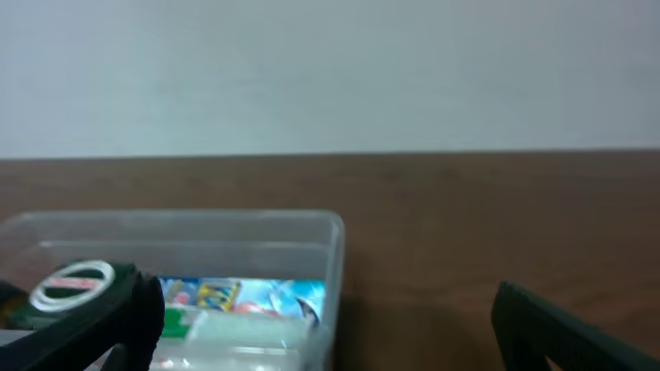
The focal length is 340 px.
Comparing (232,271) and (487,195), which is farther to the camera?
(487,195)

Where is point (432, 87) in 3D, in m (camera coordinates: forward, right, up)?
(0.555, 0.176, 0.162)

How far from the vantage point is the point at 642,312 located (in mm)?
286

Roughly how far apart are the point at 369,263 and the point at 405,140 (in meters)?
0.304

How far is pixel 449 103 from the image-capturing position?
1.852 ft

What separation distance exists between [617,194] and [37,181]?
0.965 m

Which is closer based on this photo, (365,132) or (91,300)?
(91,300)

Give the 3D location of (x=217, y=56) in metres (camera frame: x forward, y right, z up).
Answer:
(0.581, -0.192, 0.223)

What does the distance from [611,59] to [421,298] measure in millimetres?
490

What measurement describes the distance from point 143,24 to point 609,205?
761 mm

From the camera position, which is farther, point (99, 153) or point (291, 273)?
point (99, 153)

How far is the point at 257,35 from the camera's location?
556 millimetres

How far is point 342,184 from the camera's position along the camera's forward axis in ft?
1.741

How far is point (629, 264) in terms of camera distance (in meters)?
0.335

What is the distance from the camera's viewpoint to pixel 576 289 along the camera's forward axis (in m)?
0.313

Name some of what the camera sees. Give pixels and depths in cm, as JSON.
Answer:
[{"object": "pale wall", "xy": [330, 71], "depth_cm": 56.5}]

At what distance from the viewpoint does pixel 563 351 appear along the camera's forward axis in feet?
0.224

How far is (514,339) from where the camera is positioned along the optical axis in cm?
8.6
